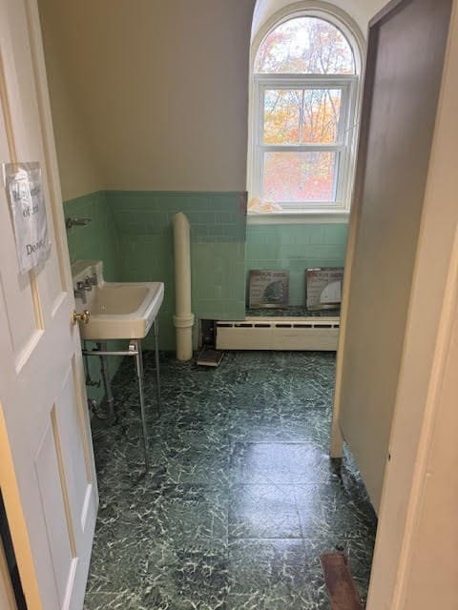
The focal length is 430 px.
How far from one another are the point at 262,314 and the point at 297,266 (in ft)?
1.48

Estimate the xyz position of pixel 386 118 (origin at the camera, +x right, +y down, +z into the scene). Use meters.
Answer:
(0.51, -0.61, 1.39)

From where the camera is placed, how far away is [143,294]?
213cm

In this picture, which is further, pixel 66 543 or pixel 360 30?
pixel 360 30

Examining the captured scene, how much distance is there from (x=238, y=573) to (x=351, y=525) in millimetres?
507

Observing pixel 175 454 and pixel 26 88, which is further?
pixel 175 454

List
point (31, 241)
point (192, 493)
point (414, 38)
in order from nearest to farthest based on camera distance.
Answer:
point (31, 241) → point (414, 38) → point (192, 493)

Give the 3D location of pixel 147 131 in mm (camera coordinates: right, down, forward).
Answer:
(-455, -971, 2391)

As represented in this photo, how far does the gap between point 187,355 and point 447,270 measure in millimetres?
2460

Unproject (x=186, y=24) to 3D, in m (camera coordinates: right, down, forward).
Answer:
(-0.19, -1.25, 1.90)

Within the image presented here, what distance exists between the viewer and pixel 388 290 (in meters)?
1.40

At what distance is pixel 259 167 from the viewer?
315 cm

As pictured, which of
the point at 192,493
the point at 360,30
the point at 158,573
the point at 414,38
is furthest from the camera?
the point at 360,30

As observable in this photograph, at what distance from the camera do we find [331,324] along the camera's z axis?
310 centimetres

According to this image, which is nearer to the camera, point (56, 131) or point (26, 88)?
point (26, 88)

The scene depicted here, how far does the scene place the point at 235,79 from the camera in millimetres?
2148

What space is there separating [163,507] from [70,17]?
7.04 ft

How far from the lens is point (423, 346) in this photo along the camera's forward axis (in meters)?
0.78

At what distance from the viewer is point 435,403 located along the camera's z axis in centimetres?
75

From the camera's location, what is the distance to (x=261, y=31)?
2.82 metres

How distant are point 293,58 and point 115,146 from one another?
1.42 m

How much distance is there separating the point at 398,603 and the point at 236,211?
2296 millimetres

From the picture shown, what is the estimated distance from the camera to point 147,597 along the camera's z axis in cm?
143
